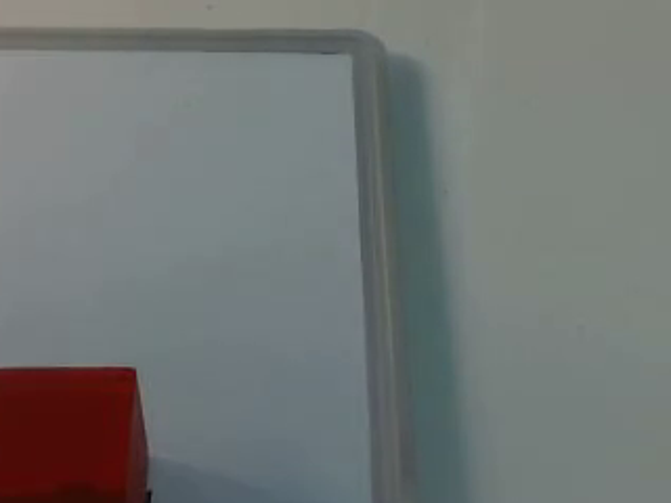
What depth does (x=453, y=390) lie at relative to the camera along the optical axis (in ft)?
1.574

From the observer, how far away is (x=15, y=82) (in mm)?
604

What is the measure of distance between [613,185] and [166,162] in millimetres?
196

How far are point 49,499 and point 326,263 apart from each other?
0.176 meters

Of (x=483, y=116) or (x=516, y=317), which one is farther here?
(x=483, y=116)

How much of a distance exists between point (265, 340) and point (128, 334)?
0.052m

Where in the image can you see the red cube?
(53,470)

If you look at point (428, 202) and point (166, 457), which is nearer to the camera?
point (166, 457)

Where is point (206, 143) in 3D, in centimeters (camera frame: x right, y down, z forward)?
(-5.7, -4.8, 57.4)

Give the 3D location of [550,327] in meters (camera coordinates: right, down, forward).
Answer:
(0.085, 0.030, 0.504)

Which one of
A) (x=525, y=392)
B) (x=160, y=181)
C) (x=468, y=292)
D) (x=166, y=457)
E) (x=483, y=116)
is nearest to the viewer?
(x=166, y=457)

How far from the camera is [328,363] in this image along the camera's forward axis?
1.581 feet

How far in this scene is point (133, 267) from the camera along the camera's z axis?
0.517 meters

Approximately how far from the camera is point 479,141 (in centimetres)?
58.7

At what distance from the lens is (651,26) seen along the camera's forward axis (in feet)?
2.148

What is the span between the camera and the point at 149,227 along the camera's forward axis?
534 mm

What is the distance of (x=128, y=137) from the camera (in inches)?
22.72

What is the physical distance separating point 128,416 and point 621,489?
0.579ft
